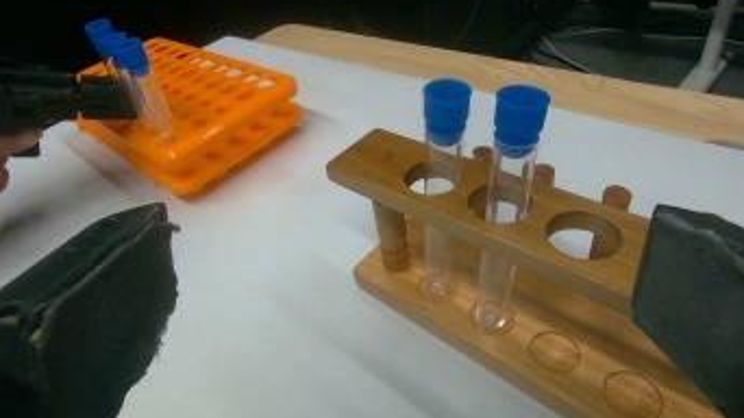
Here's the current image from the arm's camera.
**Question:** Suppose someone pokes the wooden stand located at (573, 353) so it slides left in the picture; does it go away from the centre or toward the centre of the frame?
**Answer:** toward the centre

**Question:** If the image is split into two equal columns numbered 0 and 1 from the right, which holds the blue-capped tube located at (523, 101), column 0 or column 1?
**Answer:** column 0

